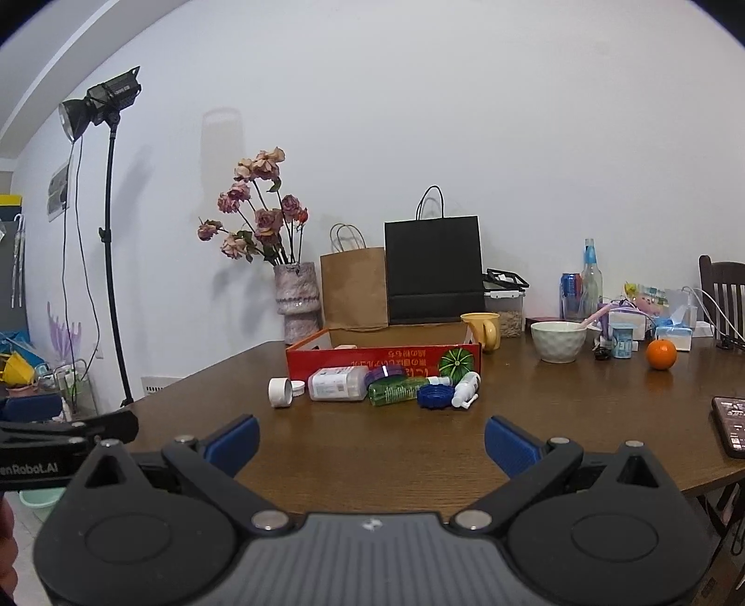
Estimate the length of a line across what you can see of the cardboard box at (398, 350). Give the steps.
Actual size ≈ 32.5 cm
Endpoints: (286, 356), (480, 347)
Size in the image = √((480 - 286)² + (356 - 347)²) = 194 px
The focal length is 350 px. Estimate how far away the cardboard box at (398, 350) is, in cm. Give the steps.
Depth = focal length × actual size / size in the image = 350 × 32.5 / 194 = 58.6 cm
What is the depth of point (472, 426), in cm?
40.4
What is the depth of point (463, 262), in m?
0.859
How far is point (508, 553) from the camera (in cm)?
4.6
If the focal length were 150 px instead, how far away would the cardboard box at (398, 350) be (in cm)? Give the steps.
Depth = focal length × actual size / size in the image = 150 × 32.5 / 194 = 25.1 cm
